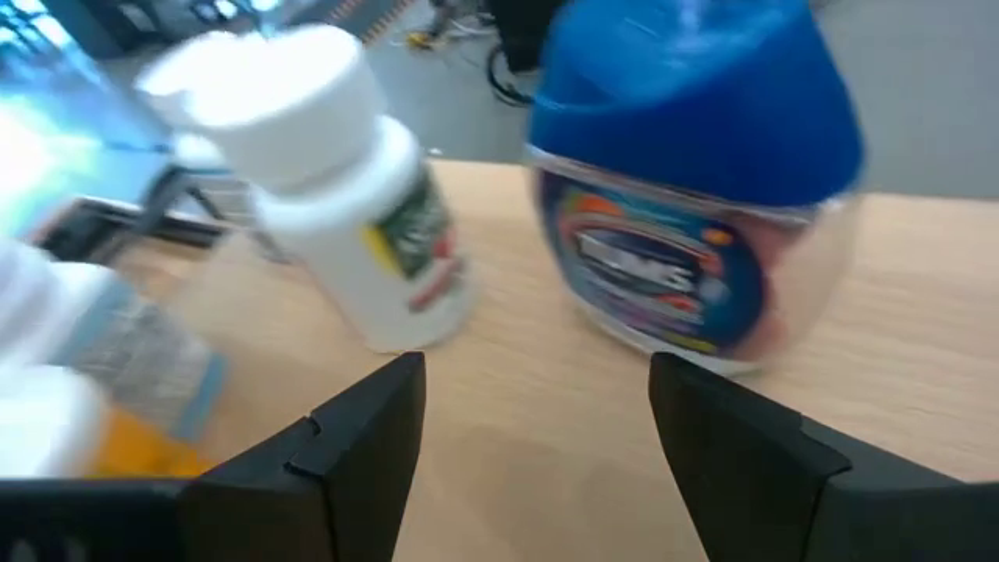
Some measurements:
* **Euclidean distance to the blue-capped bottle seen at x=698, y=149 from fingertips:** 5.4 cm.
